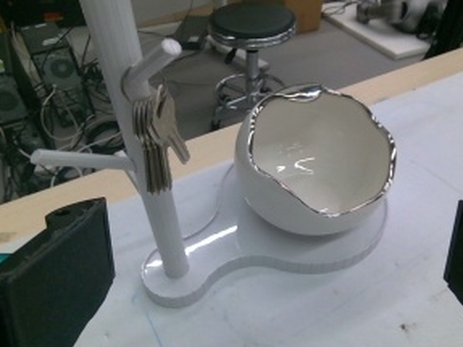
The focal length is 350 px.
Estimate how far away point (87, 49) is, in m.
2.12
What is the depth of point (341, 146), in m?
0.34
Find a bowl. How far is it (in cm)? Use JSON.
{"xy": [315, 146], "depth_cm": 34.7}
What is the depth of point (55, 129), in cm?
152.7
